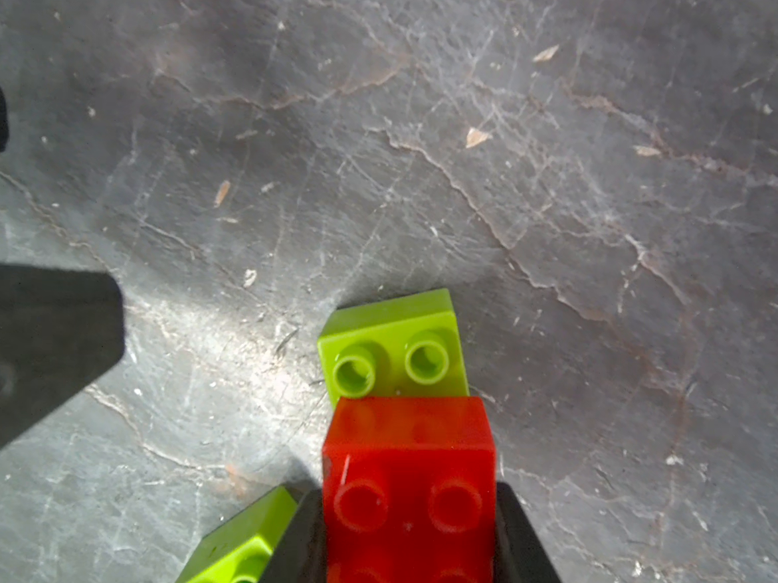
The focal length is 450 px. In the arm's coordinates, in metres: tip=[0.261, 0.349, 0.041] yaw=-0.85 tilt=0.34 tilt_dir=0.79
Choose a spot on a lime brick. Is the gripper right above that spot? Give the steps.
Lime brick: at (394, 342)
Going straight down, the gripper lands at: (407, 530)
Offset right in the image ≈ -0.004 m
Offset up in the image ≈ 0.035 m
Image right, in the arm's axes = (cos(yaw), sin(yaw)) = (cos(-0.85), sin(-0.85)) = (0.660, -0.751)
Image up, in the arm's axes = (-sin(yaw), cos(yaw)) = (0.751, 0.660)
Move = offset right · image right + offset up · image up = -0.004 · (0.660, -0.751) + 0.035 · (0.751, 0.660) = (0.024, 0.026) m
Target = tip + move = (0.261, 0.349) + (0.024, 0.026) = (0.285, 0.375) m
Length of the move = √(0.024² + 0.026²) = 0.035 m
Lined up (within 0.02 m)? 0.035 ≥ 0.02, so no
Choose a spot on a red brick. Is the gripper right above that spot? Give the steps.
Red brick: at (407, 446)
Going straight down, the gripper lands at: (407, 530)
Offset right in the image ≈ -0.001 m
Offset up in the image ≈ 0.023 m
Image right, in the arm's axes = (cos(yaw), sin(yaw)) = (cos(-0.85), sin(-0.85)) = (0.660, -0.751)
Image up, in the arm's axes = (-sin(yaw), cos(yaw)) = (0.751, 0.660)
Move = offset right · image right + offset up · image up = -0.001 · (0.660, -0.751) + 0.023 · (0.751, 0.660) = (0.017, 0.016) m
Target = tip + move = (0.261, 0.349) + (0.017, 0.016) = (0.278, 0.365) m
Length of the move = √(0.017² + 0.016²) = 0.023 m
Lined up (within 0.02 m)? 0.023 ≥ 0.02, so no
